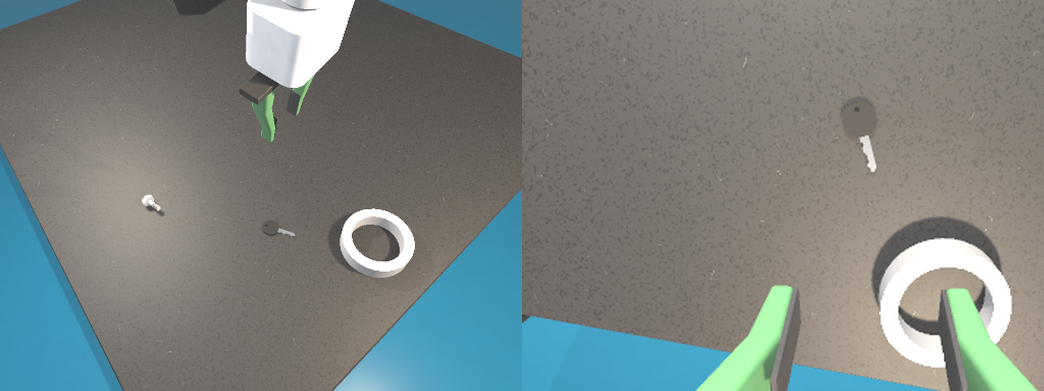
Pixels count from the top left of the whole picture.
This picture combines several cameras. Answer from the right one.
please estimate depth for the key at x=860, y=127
0.33 meters
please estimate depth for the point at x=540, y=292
0.41 meters
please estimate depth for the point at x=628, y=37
0.34 meters
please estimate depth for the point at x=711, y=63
0.34 meters
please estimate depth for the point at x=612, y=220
0.39 meters
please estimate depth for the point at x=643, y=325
0.41 meters
